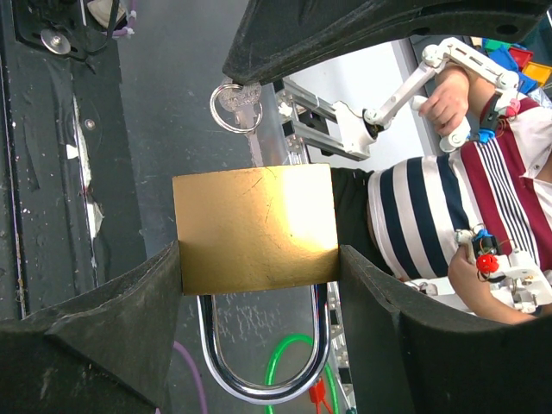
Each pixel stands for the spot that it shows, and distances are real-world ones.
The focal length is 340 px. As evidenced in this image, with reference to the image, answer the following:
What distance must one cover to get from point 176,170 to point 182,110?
0.106 metres

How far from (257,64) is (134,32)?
43.6 centimetres

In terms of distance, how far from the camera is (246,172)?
13.4 centimetres

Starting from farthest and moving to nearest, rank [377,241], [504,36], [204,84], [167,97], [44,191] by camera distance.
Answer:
[377,241], [204,84], [167,97], [44,191], [504,36]

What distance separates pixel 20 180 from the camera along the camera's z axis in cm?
32.5

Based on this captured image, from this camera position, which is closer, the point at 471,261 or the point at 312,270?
the point at 312,270

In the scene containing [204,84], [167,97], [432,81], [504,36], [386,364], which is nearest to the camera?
[386,364]

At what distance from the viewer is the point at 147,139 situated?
0.454 m

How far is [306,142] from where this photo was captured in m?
0.820

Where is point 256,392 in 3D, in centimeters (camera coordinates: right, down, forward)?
(-0.9, 7.5, 14.0)

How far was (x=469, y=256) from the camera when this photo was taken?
2.685ft

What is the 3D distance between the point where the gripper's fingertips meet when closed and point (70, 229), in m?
0.289

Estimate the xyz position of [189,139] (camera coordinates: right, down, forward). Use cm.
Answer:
(-13.6, -11.0, 51.6)

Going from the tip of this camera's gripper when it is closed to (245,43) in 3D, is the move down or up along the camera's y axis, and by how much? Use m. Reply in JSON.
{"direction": "up", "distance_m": 0.086}

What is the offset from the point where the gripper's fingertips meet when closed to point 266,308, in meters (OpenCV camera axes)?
(-0.012, 0.140, 0.404)

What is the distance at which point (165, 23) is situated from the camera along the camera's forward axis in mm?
542

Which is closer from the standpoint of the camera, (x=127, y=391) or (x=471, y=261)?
(x=127, y=391)

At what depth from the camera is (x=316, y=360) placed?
14.1cm

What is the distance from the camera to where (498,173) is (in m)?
0.814

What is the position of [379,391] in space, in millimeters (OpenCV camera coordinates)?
(26, 46, 86)

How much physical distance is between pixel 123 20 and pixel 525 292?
3.119 feet

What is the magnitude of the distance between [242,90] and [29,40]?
358mm

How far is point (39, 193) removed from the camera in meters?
0.334

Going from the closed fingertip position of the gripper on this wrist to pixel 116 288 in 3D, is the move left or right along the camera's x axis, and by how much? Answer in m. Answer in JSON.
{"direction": "left", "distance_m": 0.039}

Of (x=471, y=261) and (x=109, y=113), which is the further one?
(x=471, y=261)

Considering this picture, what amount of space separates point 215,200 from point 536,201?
0.895 m

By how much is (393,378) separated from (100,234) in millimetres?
367
